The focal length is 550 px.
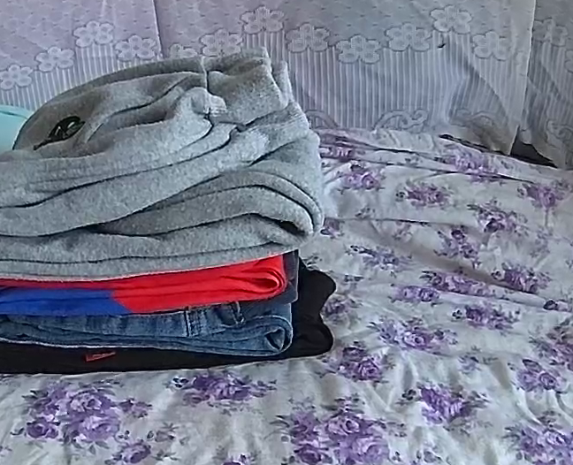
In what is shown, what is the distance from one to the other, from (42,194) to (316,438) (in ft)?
0.715

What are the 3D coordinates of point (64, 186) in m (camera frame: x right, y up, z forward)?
(-0.125, 0.030, 0.294)

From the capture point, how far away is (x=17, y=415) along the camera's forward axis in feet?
0.957

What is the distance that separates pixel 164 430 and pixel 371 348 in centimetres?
18.6

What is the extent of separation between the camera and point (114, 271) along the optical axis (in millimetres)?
302

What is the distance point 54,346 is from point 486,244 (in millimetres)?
437

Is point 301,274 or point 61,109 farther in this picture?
point 301,274

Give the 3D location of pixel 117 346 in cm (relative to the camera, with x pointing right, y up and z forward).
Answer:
(-11.8, -7.9, 36.3)

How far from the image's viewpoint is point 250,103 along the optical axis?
1.040 ft

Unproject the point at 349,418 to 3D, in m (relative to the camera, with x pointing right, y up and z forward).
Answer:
(0.042, -0.115, 0.328)

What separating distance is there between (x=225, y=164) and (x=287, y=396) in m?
0.155

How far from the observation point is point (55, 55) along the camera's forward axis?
2.161 ft

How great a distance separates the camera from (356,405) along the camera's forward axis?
0.343 meters

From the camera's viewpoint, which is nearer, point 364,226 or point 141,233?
point 141,233

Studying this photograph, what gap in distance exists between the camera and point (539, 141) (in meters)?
0.676

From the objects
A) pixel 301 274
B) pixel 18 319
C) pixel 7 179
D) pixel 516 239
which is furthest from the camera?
pixel 516 239

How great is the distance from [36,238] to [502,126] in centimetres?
58.3

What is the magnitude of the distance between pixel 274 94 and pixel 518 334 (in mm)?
322

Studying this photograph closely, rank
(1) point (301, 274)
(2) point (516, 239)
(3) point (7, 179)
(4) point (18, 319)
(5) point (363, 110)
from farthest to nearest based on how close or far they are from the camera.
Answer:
(5) point (363, 110)
(2) point (516, 239)
(1) point (301, 274)
(4) point (18, 319)
(3) point (7, 179)

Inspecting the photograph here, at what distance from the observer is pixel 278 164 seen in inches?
12.82

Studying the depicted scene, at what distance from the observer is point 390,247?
573 millimetres

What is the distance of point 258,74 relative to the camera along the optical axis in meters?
0.323

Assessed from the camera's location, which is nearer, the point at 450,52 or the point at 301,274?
the point at 301,274
